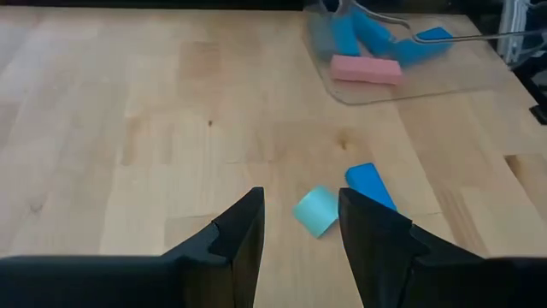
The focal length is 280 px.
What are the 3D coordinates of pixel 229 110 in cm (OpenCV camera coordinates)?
(-4.7, -4.6, 28.0)

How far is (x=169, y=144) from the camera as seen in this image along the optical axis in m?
0.253

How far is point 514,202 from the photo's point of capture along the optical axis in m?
0.256

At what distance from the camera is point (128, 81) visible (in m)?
0.287

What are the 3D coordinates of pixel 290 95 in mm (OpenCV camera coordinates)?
(16, -66, 299)

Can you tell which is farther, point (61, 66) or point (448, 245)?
point (61, 66)

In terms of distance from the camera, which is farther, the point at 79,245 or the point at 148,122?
the point at 148,122

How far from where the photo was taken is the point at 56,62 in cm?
29.1

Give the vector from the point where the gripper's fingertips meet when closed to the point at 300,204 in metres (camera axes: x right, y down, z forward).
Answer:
(0.009, 0.018, 0.111)

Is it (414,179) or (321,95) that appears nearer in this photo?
(414,179)

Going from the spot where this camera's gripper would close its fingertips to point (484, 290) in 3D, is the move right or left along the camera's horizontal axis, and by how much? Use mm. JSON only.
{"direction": "right", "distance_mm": 21}

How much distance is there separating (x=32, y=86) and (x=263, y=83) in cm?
23.1

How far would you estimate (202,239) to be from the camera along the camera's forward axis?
0.215ft

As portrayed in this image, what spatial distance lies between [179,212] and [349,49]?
0.254 meters

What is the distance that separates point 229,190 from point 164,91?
0.430ft

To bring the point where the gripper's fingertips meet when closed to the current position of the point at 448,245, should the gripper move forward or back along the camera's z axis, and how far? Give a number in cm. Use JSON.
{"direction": "back", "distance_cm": 4.7}

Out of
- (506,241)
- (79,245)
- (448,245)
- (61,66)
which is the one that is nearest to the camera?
(448,245)

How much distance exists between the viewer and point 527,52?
1.187ft

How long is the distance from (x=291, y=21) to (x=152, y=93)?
0.206 metres

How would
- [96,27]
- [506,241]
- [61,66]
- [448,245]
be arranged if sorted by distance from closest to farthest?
1. [448,245]
2. [506,241]
3. [61,66]
4. [96,27]

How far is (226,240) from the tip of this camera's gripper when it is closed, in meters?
0.050

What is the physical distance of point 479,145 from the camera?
28.9 centimetres

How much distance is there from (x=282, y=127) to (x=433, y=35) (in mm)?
251

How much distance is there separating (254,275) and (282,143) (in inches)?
7.38

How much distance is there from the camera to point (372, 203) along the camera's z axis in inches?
3.57

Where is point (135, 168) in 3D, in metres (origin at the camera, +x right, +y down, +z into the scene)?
(-0.120, 0.010, 0.237)

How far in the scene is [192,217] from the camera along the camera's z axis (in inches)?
8.66
